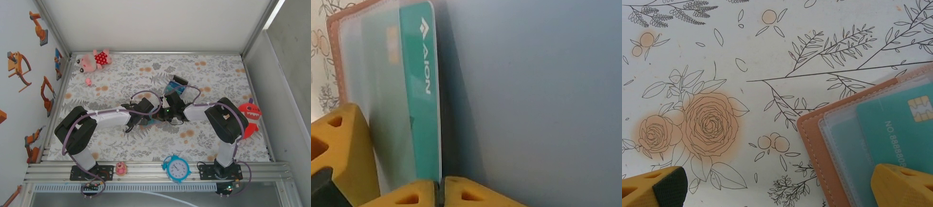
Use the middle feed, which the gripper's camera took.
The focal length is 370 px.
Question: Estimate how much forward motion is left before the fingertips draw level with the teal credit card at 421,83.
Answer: Looks like 2 cm.

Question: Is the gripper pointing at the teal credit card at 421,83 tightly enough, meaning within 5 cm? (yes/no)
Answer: yes

